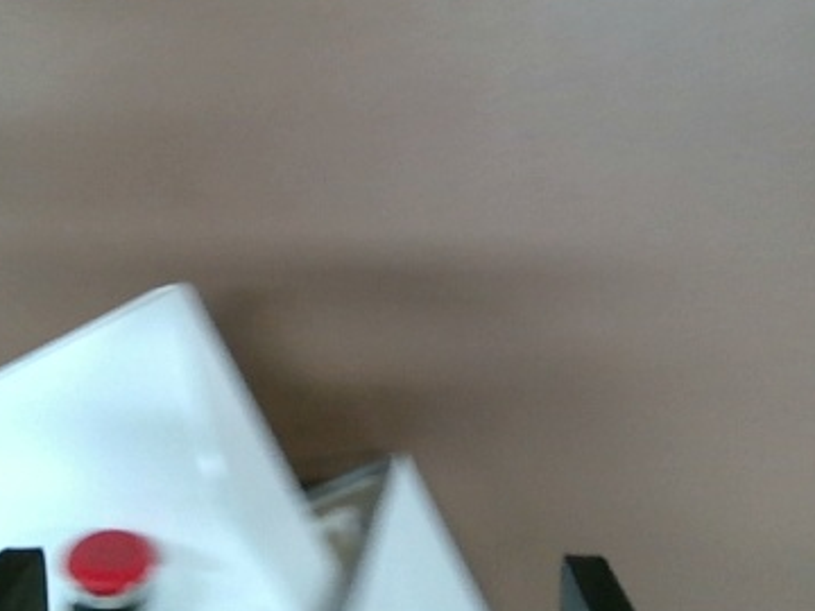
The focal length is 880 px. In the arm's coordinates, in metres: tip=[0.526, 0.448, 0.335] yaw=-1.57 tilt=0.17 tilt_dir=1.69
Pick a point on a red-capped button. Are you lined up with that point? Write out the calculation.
Red-capped button: pixel (109, 562)
Where the gripper would land: (444, 283)
Error right in the image ≈ -0.131 m
Error up in the image ≈ -0.096 m
Image right, in the arm's axes = (cos(yaw), sin(yaw)) = (cos(-1.57), sin(-1.57)) = (0.001, -1.000)
Image up, in the arm's axes = (-sin(yaw), cos(yaw)) = (1.000, 0.001)
Move = error right * image right + error up * image up = -0.131 * (0.001, -1.000) + (-0.096) * (1.000, 0.001) = (-0.096, 0.131) m
New position = tip + move = (0.526, 0.448) + (-0.096, 0.131) = (0.430, 0.579) m
Length of the move = sqrt((-0.096)^2 + 0.131^2) = 0.162 m
Lined up (within 0.02 m)? 0.162 >= 0.02, so no
